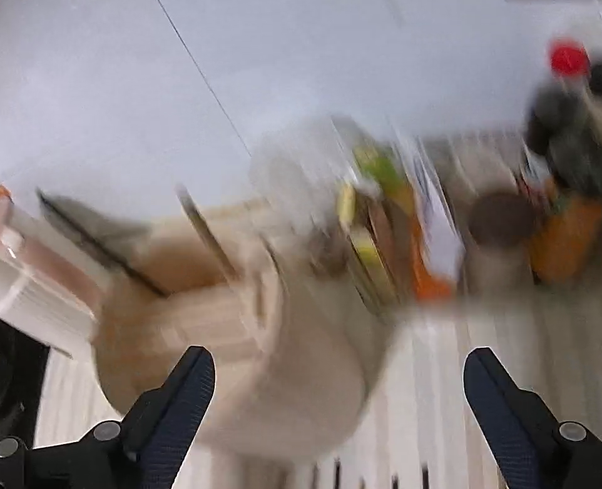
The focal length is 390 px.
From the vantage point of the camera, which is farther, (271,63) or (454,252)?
(271,63)

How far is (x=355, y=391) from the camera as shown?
31.8 centimetres

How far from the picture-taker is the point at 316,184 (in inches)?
13.26

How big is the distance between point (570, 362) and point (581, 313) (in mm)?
55

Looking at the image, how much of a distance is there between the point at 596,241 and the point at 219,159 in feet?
1.283

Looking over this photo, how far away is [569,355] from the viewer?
0.970 feet

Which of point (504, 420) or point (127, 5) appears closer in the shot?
point (504, 420)

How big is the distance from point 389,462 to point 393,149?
0.278m

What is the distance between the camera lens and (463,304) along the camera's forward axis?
354mm

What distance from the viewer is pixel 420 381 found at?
1.118 ft

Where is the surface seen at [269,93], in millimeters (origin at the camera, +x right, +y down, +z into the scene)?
(-31, -139, 338)

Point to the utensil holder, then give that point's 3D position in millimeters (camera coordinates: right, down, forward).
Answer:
(241, 319), at (-32, 40, 204)

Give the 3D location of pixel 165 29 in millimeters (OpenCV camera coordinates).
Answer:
(-120, -182, 279)

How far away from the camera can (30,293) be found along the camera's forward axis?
0.385 m

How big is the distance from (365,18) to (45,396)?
66.8 cm

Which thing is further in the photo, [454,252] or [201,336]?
[454,252]

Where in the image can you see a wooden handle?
(206,233)

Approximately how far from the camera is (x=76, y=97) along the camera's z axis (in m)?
0.335

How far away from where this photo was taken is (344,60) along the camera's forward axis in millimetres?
303
